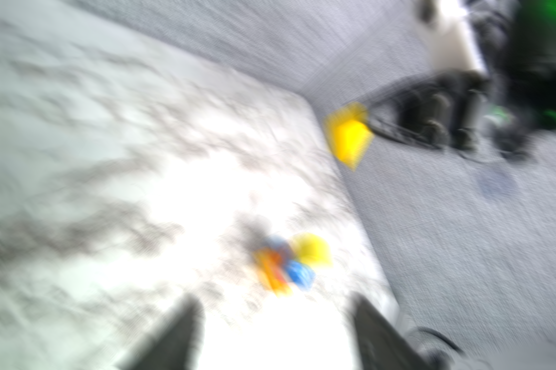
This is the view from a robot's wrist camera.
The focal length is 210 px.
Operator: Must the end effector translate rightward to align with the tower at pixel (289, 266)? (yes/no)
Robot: yes
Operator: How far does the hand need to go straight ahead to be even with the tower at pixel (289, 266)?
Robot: The tower at pixel (289, 266): 0.137 m.
